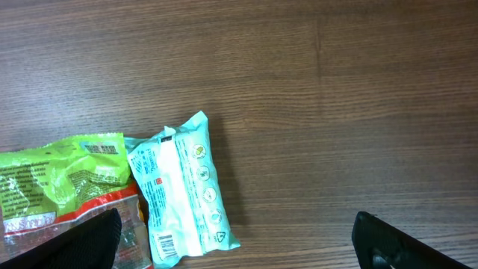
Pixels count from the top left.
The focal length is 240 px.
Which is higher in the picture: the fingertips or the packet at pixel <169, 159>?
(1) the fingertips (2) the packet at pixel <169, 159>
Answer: 2
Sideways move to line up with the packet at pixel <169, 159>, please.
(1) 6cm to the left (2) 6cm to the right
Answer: 1
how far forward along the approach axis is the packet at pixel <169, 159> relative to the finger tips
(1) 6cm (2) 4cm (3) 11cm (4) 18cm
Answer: 3
